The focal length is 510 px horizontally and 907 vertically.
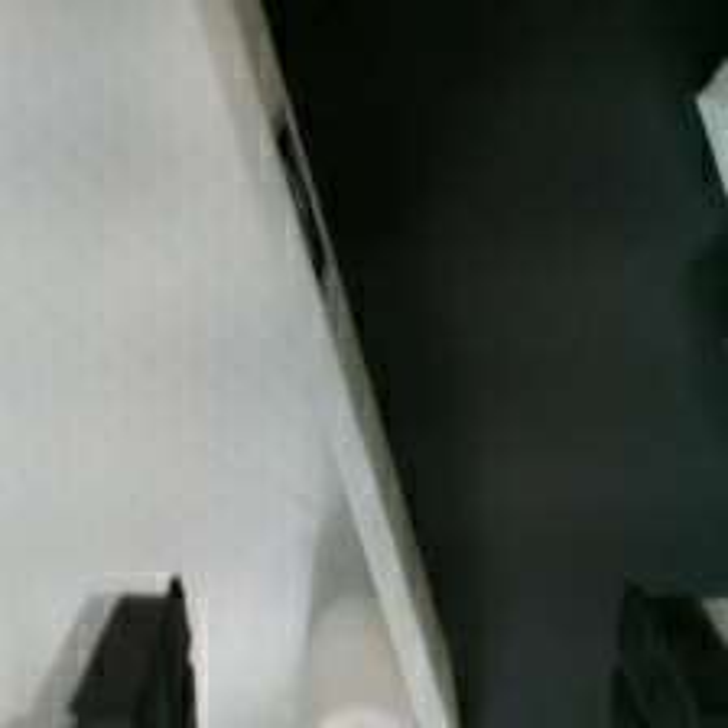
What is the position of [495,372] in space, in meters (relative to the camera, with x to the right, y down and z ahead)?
(0.035, 0.002, 0.144)

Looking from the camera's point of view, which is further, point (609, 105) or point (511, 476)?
point (511, 476)

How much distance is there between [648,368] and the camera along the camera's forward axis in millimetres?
146

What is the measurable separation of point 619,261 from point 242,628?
123 mm

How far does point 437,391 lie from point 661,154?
2.64 inches

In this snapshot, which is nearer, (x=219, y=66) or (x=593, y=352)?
(x=219, y=66)

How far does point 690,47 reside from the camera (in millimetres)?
128

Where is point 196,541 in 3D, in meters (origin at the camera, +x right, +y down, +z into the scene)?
(-0.050, 0.030, 0.148)

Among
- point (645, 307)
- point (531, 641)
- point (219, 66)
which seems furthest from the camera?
point (531, 641)

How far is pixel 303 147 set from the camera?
5.04 inches

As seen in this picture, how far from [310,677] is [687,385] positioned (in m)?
0.118

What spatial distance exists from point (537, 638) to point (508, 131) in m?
0.091

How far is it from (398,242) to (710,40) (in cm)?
8.2

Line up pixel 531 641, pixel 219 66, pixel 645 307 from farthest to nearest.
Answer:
1. pixel 531 641
2. pixel 645 307
3. pixel 219 66

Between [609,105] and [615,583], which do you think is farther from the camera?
[615,583]

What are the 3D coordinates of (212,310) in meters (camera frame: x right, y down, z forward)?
(-0.041, -0.007, 0.134)

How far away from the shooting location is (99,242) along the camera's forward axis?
0.129m

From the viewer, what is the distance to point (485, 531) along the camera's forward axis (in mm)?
155

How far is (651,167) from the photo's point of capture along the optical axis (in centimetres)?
13.4

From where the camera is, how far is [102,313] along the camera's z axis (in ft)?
0.437

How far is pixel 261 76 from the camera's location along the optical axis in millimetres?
117

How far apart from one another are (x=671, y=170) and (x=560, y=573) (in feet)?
0.237

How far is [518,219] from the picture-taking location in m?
0.135
